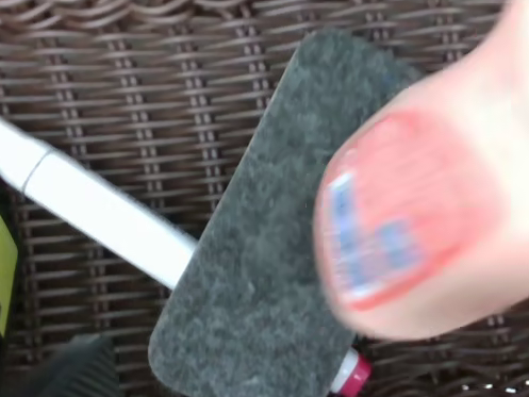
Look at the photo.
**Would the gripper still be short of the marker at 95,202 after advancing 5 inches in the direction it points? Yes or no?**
No

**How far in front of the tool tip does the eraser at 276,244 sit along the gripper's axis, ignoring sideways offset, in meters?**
0.057 meters.

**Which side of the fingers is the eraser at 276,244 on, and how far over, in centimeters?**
Something like 1.3 centimeters to the left.

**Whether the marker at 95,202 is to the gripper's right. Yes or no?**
No

